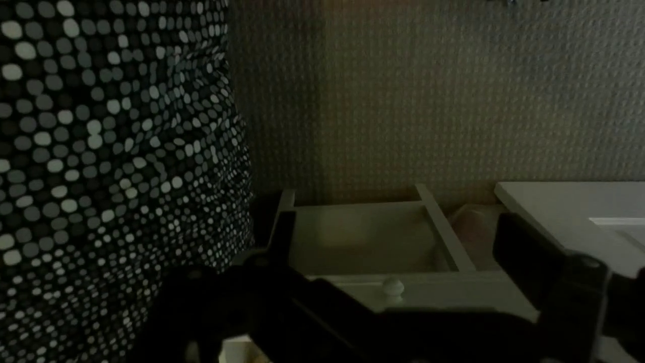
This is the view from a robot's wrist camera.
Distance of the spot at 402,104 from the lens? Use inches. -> 31.5 in
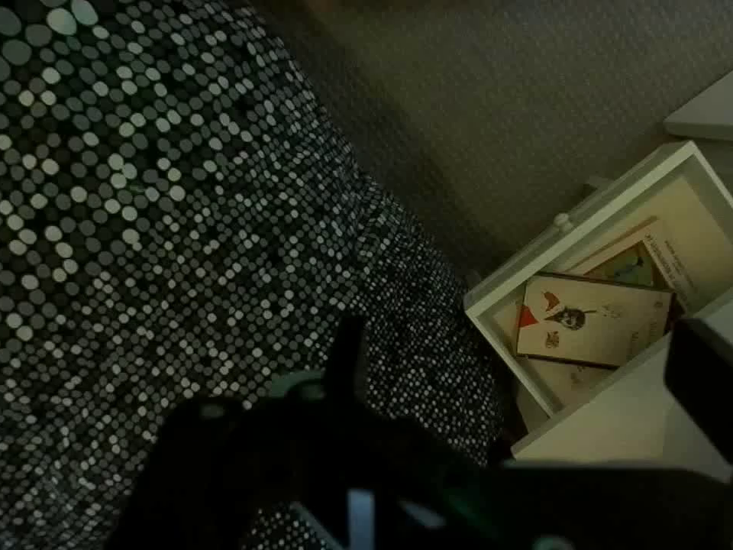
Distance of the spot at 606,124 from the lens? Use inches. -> 43.2 in
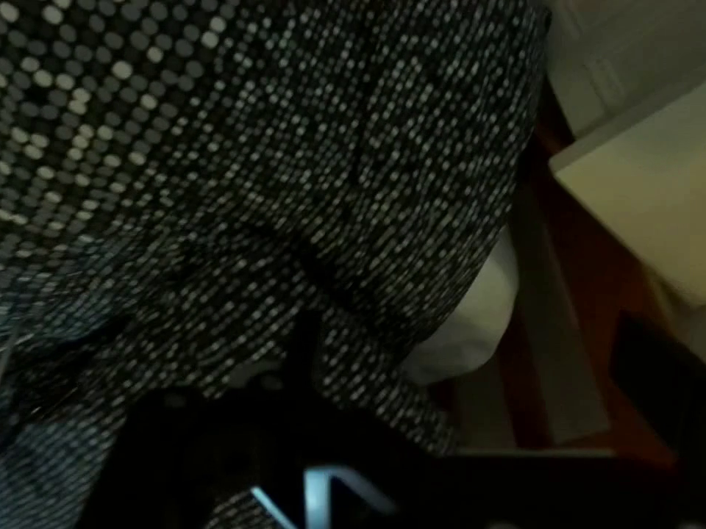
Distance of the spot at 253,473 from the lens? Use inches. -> 4.6 in
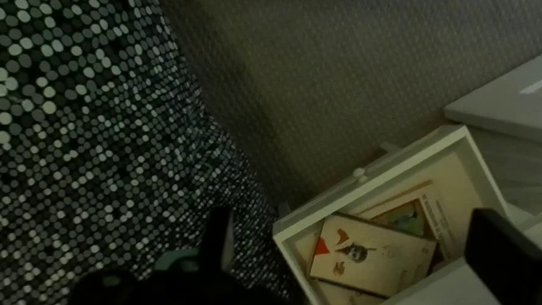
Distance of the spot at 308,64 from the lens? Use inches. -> 44.3 in
